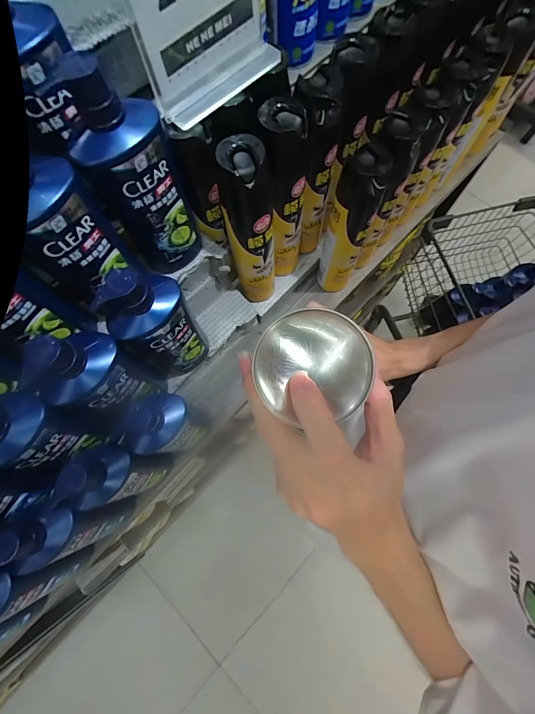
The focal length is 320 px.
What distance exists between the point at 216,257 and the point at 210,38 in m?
0.224

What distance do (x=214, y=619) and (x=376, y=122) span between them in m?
1.651

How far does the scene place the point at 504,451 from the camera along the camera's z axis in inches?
8.41

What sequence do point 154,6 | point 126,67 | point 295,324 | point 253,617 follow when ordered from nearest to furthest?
point 295,324
point 154,6
point 126,67
point 253,617

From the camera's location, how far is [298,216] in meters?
0.465

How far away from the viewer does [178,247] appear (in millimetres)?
404

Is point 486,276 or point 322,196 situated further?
point 486,276

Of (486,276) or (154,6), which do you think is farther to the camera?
(486,276)

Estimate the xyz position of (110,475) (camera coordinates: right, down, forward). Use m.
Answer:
(-0.204, 0.153, 0.410)

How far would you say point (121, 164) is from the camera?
0.285 metres

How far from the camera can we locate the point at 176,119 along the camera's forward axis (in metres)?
0.341

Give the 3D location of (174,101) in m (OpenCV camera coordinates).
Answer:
(-0.098, -0.267, 0.331)

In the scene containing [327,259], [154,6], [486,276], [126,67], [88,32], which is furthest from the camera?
[486,276]

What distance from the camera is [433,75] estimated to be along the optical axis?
497 mm

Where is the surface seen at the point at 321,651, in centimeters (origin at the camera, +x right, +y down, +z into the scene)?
(23.0, 124.5, 134.2)

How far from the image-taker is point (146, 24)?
10.72 inches

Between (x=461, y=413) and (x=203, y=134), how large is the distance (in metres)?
0.392

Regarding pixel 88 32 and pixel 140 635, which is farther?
pixel 140 635

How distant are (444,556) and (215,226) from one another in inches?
18.18

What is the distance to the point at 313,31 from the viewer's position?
43.5cm

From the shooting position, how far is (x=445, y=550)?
24.8 cm

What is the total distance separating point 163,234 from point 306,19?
35.1cm

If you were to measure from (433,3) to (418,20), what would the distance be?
0.115 ft
